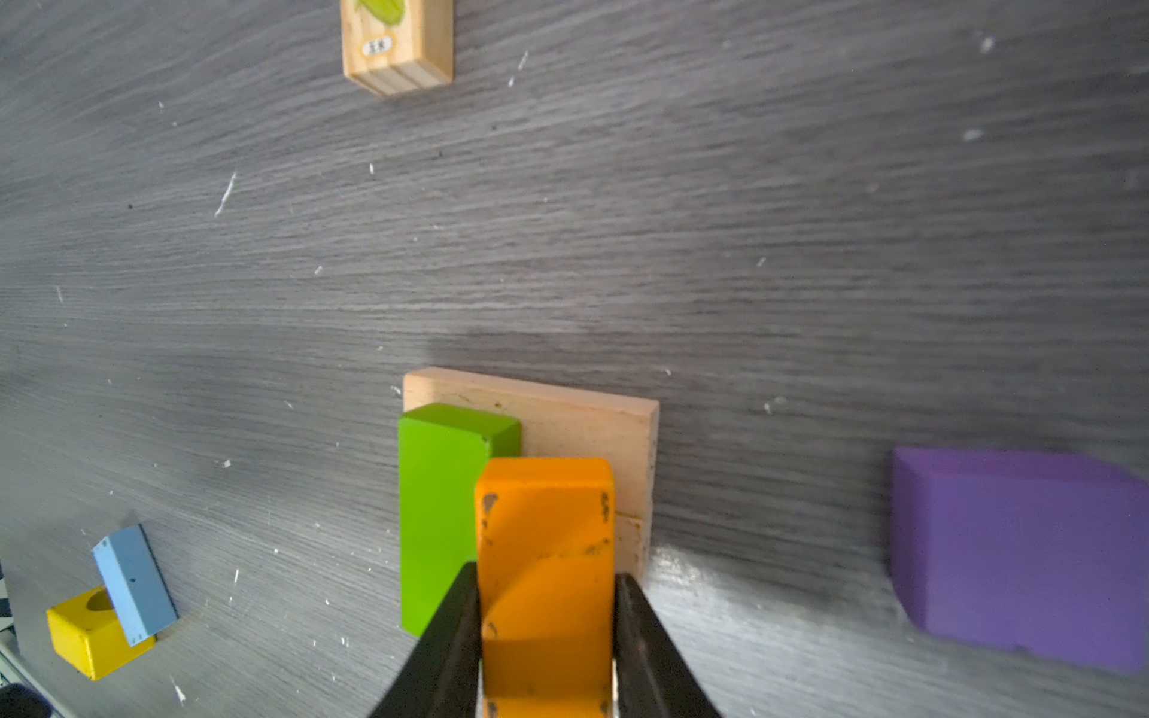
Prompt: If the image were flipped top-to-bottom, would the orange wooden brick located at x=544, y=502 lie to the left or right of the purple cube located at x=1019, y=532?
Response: left

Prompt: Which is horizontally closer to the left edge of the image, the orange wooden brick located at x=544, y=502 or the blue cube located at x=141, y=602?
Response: the blue cube

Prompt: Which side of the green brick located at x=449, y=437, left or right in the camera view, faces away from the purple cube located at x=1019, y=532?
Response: left

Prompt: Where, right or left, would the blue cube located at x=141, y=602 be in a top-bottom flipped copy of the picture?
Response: left

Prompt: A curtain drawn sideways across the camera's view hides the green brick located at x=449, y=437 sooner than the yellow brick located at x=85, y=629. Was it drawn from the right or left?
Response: right

